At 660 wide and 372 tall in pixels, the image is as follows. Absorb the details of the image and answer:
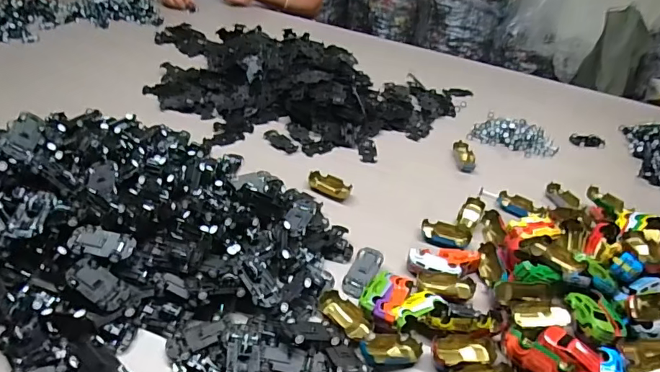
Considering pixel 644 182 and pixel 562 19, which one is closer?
pixel 644 182

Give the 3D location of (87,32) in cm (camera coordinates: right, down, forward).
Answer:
(-52.3, -33.0, 98.5)

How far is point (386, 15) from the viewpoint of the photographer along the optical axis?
2285 mm

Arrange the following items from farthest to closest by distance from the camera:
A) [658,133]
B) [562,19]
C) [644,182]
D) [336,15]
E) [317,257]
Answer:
[336,15] > [562,19] > [658,133] > [644,182] > [317,257]

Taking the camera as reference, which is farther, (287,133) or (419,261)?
(287,133)

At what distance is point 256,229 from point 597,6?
2229 mm

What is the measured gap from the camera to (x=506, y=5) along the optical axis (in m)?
2.106

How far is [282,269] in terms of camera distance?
0.512 metres

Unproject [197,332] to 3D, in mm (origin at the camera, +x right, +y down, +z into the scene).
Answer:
(-129, 143, 444)

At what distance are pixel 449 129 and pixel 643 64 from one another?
182.7 cm

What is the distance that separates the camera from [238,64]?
82.3 centimetres

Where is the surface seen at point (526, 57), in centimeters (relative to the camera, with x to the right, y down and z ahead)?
(91.2, -59.7, 212.0)

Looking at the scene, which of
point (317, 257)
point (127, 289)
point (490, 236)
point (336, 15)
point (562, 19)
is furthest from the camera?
point (336, 15)

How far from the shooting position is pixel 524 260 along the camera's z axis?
0.538 m

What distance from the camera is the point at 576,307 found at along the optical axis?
496 millimetres

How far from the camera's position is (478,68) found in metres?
1.086

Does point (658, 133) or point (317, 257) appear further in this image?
point (658, 133)

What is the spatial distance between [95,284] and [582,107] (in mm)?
927

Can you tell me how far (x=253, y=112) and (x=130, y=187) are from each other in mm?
302

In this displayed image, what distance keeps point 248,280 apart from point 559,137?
2.182ft

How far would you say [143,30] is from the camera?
1015mm

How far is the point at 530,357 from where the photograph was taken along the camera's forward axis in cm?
43.1

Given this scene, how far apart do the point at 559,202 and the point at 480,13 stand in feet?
5.571
